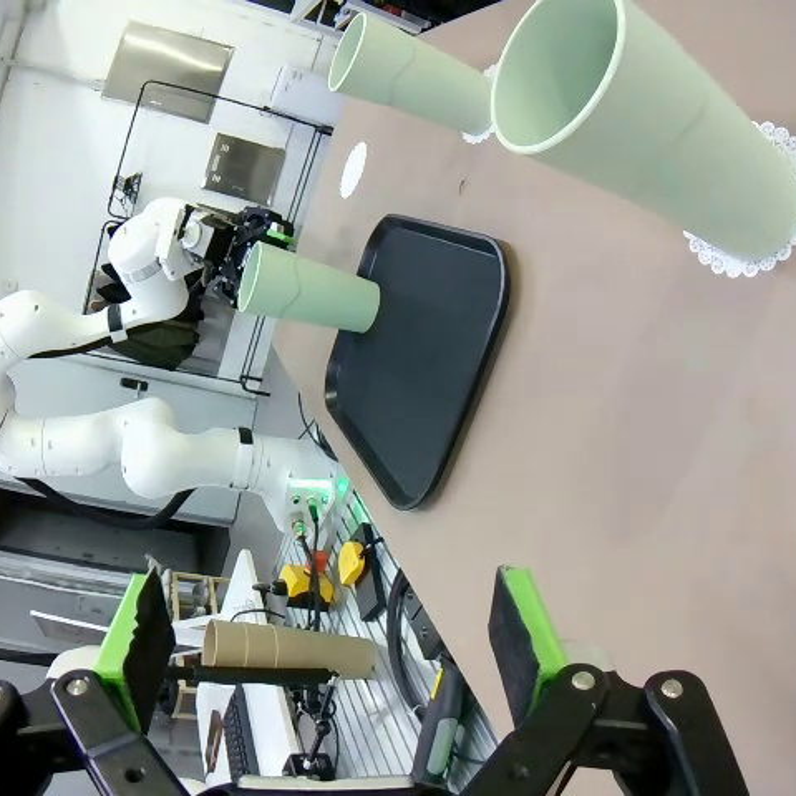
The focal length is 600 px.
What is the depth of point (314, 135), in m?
4.06
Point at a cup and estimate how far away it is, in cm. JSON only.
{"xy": [601, 98], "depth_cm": 17.3}
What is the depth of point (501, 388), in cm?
46.4
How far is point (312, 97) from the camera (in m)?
3.88
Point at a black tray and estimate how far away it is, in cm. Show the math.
Pixel: (405, 377)
Endpoints: (374, 476), (452, 229)
Apparent size = sqrt((452 - 374)**2 + (476 - 229)**2) = 259 px
Actual size ~ 26.5 cm
Depth = focal length * actual size / apparent size = 600 * 26.5 / 259 = 61.4 cm
